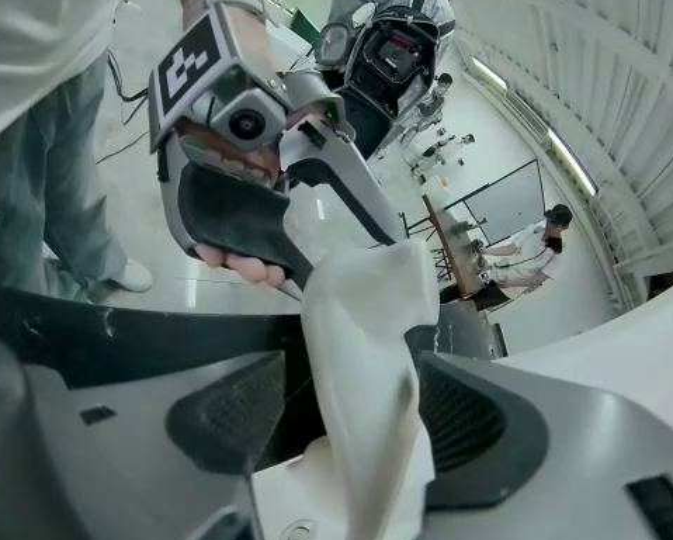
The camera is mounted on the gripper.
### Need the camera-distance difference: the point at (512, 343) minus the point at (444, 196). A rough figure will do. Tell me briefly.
Close to -890 mm.

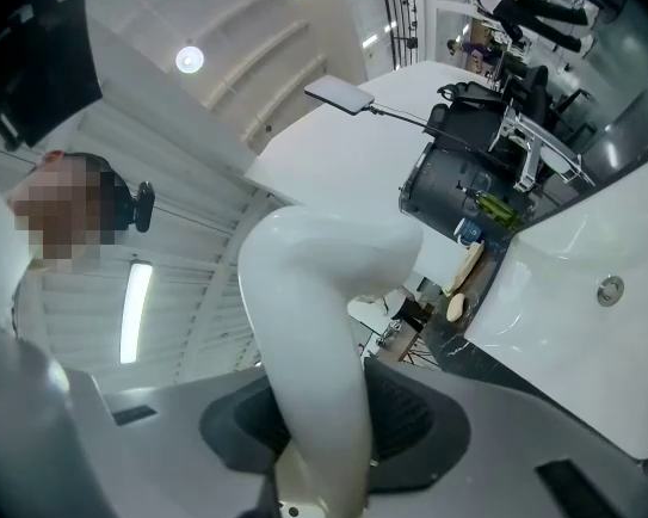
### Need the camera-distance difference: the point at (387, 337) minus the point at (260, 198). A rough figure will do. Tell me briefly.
Close to -313 mm.

